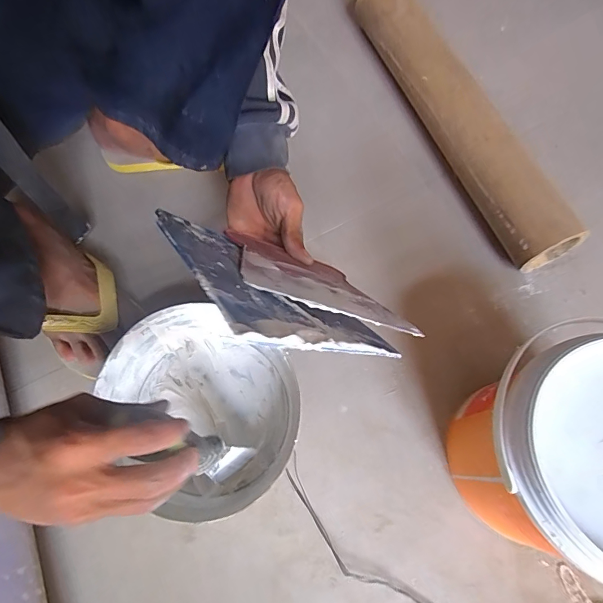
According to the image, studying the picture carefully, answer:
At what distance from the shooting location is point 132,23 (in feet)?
0.786

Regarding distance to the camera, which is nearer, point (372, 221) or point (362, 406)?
point (362, 406)

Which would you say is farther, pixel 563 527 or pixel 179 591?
pixel 179 591

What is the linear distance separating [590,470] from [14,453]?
344 millimetres

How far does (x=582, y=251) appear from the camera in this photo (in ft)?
1.678

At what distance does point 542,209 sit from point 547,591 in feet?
1.179

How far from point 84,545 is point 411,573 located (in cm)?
30.5

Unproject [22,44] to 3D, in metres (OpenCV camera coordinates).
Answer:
(-0.193, -0.177, 0.267)

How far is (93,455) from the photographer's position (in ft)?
0.722

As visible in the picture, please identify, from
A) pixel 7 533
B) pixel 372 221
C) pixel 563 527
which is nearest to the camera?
pixel 563 527

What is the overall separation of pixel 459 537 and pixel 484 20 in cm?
67.6

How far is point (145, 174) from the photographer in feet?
1.727

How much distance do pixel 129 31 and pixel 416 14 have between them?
426 millimetres

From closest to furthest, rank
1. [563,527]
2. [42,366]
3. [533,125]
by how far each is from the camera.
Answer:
[563,527] → [42,366] → [533,125]

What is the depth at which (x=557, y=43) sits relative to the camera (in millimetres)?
605

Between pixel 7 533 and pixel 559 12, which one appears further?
pixel 559 12

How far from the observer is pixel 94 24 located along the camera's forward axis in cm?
25.0

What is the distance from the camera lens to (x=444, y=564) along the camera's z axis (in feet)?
1.268

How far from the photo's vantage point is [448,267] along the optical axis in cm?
48.2

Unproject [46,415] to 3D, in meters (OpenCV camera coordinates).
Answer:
(-0.158, 0.071, 0.239)

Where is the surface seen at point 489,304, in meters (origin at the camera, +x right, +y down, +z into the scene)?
(0.204, 0.003, 0.470)

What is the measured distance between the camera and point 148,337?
1.317 ft

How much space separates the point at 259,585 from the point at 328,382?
200mm
